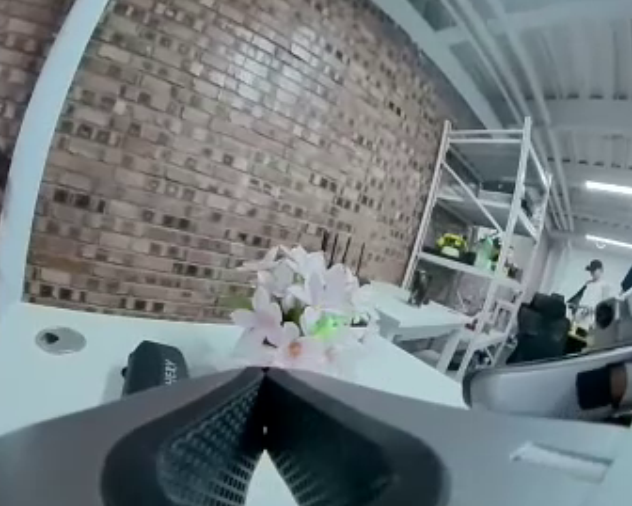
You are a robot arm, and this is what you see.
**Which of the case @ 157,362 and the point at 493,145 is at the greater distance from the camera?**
The point at 493,145

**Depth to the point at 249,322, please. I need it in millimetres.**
About 295 mm

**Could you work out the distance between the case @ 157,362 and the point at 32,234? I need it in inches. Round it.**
About 36 in

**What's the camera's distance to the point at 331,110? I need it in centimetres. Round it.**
About 131 cm

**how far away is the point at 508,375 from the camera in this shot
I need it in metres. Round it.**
About 0.15 m

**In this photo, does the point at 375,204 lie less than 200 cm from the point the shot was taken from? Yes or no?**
Yes

